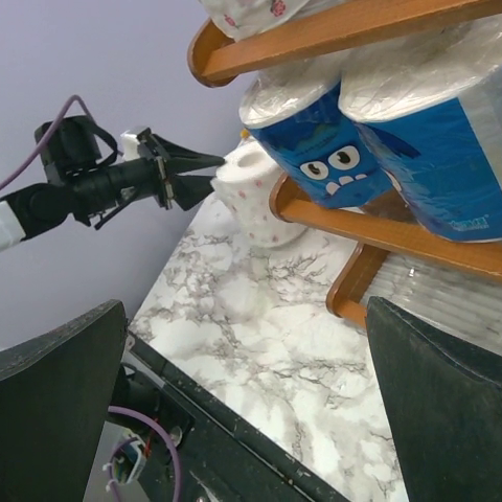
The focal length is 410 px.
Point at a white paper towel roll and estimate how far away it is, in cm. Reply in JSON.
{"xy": [245, 180], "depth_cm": 53.2}
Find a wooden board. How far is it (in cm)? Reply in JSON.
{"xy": [355, 23], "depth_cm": 18.3}
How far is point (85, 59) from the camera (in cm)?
76.6
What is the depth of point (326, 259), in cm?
54.4
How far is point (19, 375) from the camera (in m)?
0.083
